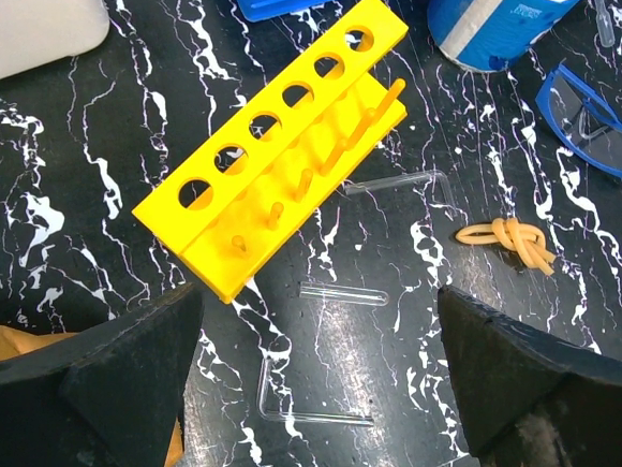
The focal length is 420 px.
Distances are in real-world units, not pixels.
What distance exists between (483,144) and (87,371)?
0.397m

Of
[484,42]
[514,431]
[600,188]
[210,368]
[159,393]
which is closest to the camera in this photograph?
[514,431]

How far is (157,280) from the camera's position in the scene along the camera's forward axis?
0.337m

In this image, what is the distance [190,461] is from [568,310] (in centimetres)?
35.5

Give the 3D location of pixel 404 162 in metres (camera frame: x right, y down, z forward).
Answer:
(0.086, -0.065, 0.383)

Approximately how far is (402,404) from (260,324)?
137 millimetres

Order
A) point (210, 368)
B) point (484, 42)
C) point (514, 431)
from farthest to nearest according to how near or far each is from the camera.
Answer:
point (484, 42), point (210, 368), point (514, 431)

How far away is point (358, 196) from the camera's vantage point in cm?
37.2

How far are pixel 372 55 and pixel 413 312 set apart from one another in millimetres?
211

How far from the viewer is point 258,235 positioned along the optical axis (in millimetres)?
341

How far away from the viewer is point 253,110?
0.908 feet

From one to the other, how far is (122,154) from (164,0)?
0.148 m

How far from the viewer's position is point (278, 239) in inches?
13.47

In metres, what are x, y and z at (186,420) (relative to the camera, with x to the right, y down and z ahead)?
(-0.097, 0.144, 0.322)

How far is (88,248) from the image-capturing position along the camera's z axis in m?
0.334

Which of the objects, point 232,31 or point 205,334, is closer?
point 205,334

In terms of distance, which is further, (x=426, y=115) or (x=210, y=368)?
(x=426, y=115)

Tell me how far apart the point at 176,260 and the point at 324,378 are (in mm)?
154

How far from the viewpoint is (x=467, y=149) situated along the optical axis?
39.4 cm

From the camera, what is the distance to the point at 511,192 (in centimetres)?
39.3

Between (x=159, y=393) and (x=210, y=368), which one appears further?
(x=210, y=368)

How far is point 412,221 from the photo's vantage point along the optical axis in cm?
37.4

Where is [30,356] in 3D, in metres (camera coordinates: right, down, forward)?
(-0.056, 0.025, 0.084)
